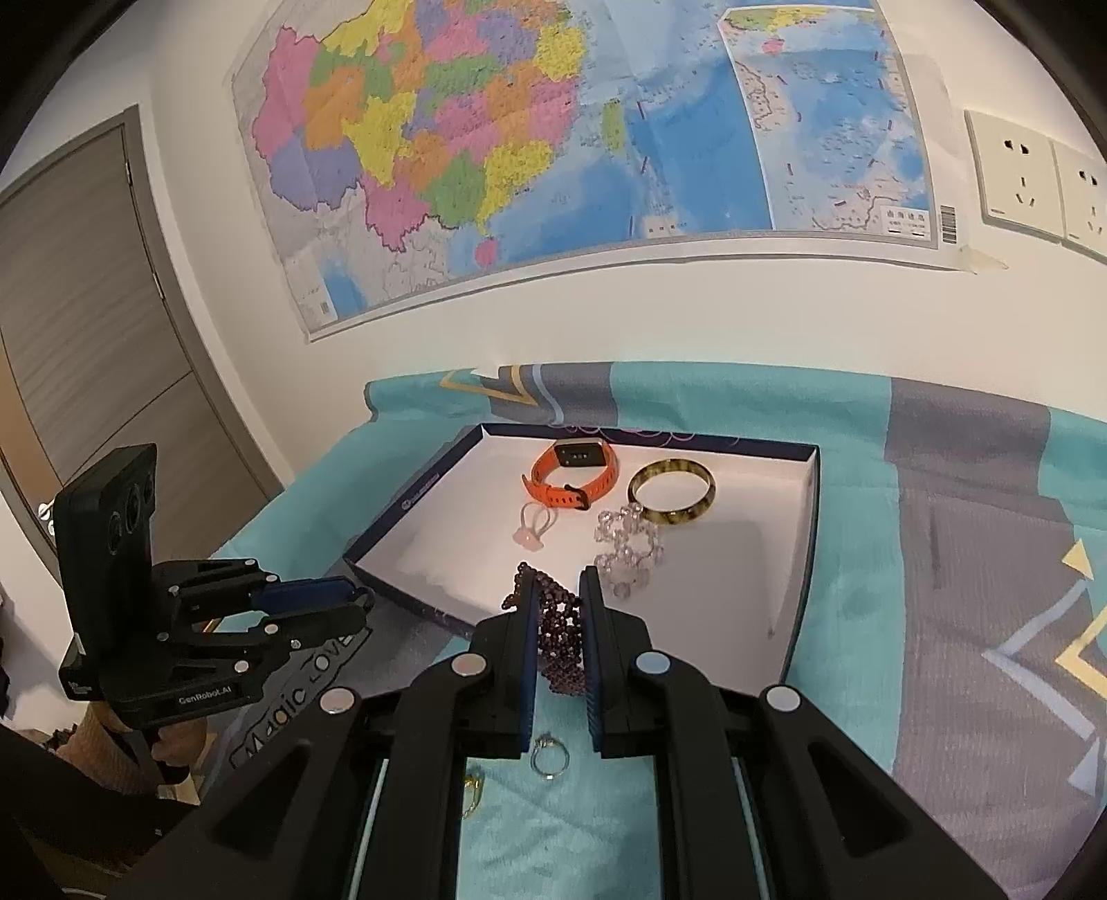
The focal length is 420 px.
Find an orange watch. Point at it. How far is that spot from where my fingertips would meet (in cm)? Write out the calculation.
Where the fingertips would meet: pixel (559, 595), depth ≈ 12.9 cm
Orange watch: pixel (582, 451), depth ≈ 33.6 cm
Forward = object depth − fingertip depth = 33.6 − 12.9 = 20.7 cm
Right of the fingertips ≈ 2.0 cm
Down from the fingertips ≈ -5.8 cm
Total distance = √(forward² + right² + down²) = √(20.7² + 2.0² + (-5.8)²) = 21.6 cm
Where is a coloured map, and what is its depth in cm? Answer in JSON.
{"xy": [424, 145], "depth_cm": 32.8}
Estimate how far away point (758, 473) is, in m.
0.273
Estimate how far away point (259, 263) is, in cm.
63.2
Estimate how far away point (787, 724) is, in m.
0.057
